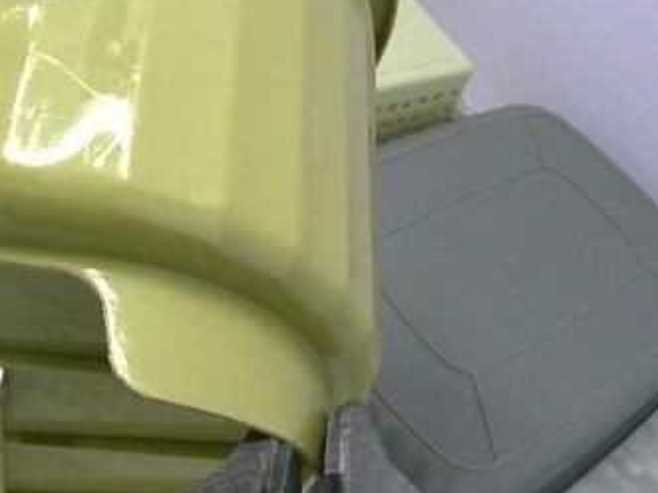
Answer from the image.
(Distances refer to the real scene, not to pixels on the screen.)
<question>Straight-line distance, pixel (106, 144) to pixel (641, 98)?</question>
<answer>Approximately 21.2 in.</answer>
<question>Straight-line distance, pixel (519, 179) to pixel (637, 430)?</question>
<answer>Approximately 7.4 in.</answer>
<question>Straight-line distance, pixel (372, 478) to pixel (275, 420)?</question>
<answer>Approximately 1.1 in.</answer>
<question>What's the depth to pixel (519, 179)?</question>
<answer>Estimated at 21.3 in.</answer>
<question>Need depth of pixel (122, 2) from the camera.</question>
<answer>Pixel (122, 2) sits about 5.2 in away.</answer>
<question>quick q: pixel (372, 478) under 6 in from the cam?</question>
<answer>Yes.</answer>
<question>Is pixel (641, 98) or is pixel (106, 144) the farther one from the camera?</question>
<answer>Pixel (641, 98).</answer>
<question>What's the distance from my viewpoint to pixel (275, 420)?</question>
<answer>It's about 4.9 in away.</answer>
